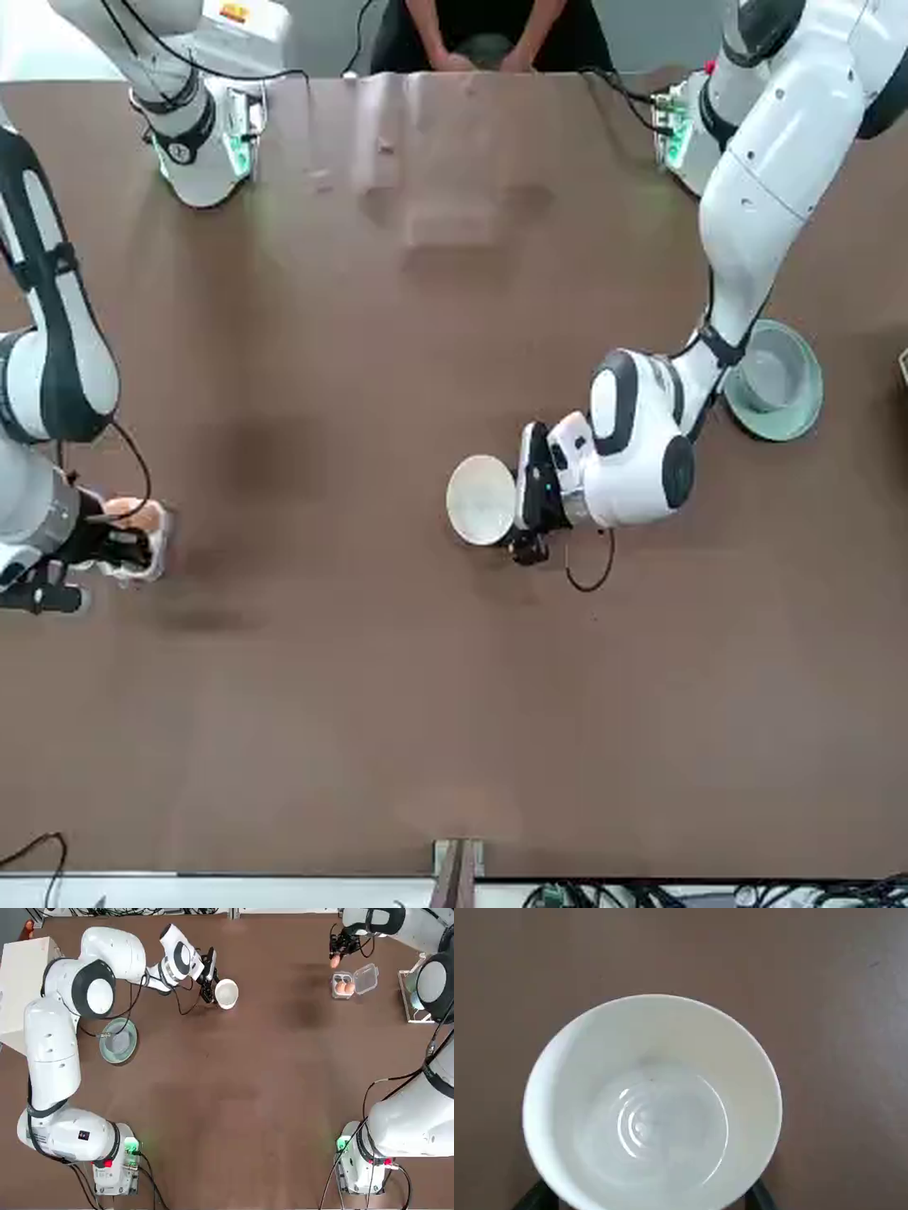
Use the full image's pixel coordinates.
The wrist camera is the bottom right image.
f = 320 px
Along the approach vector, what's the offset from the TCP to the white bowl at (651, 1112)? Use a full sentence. In the gripper's forward direction, the gap from the tips to the white bowl at (651, 1112) measures 3.3 cm.
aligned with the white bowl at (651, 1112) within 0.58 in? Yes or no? No
